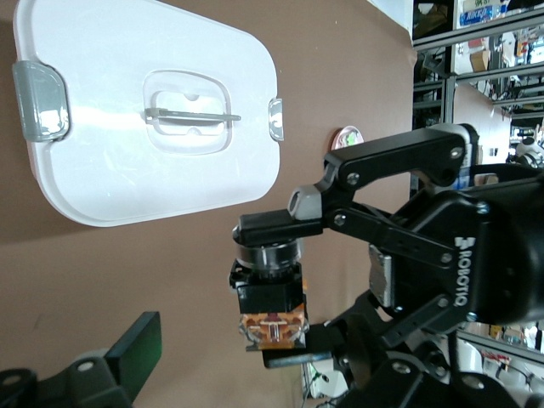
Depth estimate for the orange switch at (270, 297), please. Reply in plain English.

The picture puts the orange switch at (270, 297) at a depth of 15.9 cm.

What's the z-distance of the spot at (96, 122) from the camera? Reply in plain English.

The distance between the lens and the spot at (96, 122) is 31.2 cm.

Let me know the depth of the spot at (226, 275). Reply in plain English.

Seen from the camera, the spot at (226, 275) lies at a depth of 65.2 cm.

